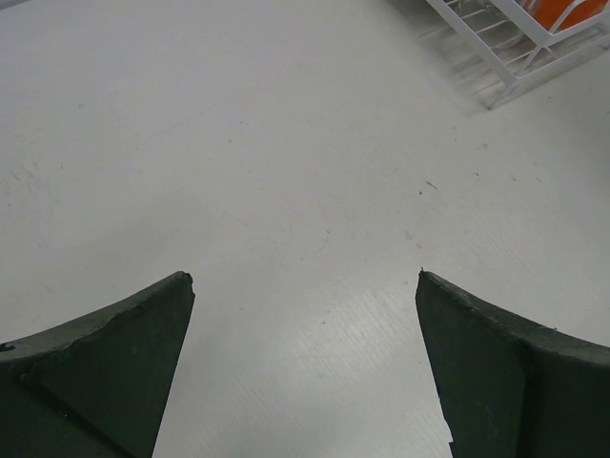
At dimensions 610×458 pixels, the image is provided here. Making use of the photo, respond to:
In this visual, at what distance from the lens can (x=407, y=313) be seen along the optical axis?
13.66 inches

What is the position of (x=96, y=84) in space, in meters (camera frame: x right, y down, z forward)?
(-0.233, -0.166, 0.413)

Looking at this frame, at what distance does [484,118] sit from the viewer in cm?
44.1

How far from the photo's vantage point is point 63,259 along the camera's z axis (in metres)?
0.34

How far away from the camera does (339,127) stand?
419mm

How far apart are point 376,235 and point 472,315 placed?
27.8 centimetres

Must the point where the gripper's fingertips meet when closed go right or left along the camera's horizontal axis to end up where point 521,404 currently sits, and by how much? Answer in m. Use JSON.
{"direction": "right", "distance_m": 0.044}

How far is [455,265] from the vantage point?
0.37 meters

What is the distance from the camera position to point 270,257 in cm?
35.7

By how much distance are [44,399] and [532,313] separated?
0.40 meters

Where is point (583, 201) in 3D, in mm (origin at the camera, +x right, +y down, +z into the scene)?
(308, -34, 409)

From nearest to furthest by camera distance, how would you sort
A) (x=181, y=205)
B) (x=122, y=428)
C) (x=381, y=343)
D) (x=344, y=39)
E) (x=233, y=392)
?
(x=122, y=428)
(x=233, y=392)
(x=381, y=343)
(x=181, y=205)
(x=344, y=39)

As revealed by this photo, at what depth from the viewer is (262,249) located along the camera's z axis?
35.8 cm

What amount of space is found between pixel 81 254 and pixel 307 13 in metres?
0.39

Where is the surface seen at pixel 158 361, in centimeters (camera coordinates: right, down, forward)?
(-4.5, 3.9, 11.4)

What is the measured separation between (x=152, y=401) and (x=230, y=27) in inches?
18.42

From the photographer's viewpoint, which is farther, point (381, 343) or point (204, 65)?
point (204, 65)

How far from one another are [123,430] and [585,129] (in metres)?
0.55

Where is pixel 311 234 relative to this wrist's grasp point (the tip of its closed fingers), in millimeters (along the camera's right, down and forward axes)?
(6, -17, 219)

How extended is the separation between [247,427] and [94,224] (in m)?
0.23

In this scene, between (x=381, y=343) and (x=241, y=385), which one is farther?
(x=381, y=343)

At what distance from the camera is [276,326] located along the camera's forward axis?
33.3 cm

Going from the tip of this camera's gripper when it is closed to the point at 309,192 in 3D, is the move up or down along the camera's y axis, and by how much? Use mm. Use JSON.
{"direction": "up", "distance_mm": 60}

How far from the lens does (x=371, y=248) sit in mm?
368

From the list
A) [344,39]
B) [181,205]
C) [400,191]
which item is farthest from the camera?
[344,39]

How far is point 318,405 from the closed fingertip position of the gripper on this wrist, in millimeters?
207
